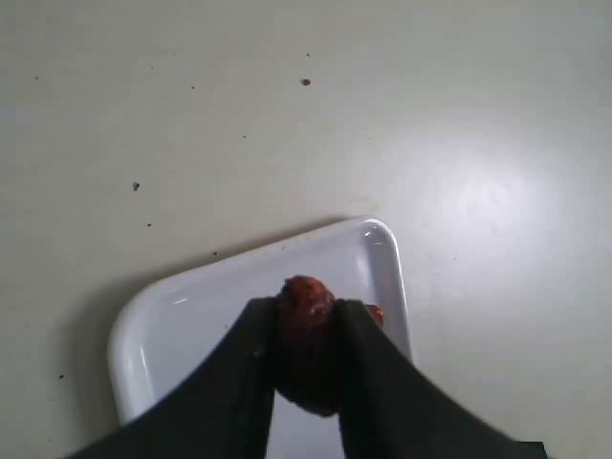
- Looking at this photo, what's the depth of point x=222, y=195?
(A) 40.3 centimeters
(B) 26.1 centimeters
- (B)
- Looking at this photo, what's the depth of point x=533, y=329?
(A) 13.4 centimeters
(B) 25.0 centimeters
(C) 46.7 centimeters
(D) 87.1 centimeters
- (C)
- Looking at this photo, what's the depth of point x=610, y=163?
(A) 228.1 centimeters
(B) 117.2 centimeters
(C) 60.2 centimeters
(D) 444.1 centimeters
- (C)
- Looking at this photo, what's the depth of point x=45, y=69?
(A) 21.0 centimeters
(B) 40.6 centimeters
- (A)
